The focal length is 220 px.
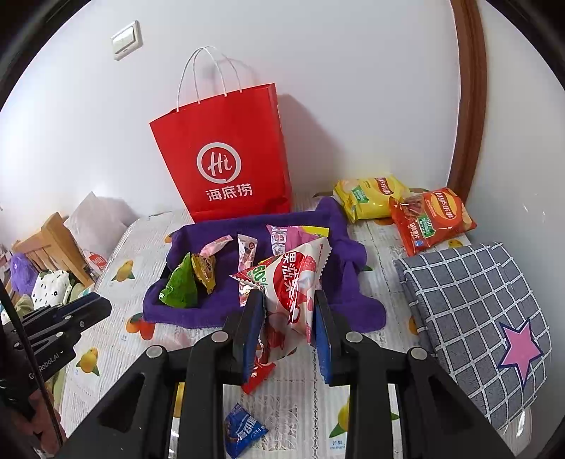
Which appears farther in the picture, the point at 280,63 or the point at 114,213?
the point at 114,213

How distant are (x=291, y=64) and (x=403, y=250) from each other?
1.397 ft

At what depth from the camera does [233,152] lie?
0.348 m

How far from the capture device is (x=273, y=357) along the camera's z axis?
0.368ft

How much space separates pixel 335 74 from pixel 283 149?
0.203m

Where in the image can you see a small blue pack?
(244, 431)

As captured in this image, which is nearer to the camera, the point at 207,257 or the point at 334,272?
the point at 334,272

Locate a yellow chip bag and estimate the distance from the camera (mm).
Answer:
(367, 196), 409 mm

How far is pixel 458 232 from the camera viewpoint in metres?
0.343

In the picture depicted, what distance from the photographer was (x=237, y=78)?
350mm

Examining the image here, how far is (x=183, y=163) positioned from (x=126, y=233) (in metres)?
0.359

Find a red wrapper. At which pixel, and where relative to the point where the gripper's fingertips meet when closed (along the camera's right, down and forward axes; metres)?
(260,376), offset (-0.035, 0.137, 0.108)

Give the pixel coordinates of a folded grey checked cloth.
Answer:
(470,304)

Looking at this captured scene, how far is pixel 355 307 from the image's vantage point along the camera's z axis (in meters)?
0.263

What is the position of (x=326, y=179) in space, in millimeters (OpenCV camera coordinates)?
(98, -150, 517)

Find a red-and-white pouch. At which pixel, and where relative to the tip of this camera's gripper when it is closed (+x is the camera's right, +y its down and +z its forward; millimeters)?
(293, 286), offset (2, -12, -16)

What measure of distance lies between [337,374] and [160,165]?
59.7 cm

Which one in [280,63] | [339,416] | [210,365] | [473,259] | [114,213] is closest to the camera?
[210,365]

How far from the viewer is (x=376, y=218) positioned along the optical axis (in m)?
0.435

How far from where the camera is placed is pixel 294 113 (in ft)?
1.341

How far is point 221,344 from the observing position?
0.228 ft

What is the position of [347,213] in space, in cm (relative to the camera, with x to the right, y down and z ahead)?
(12.1, -5.5, 42.2)
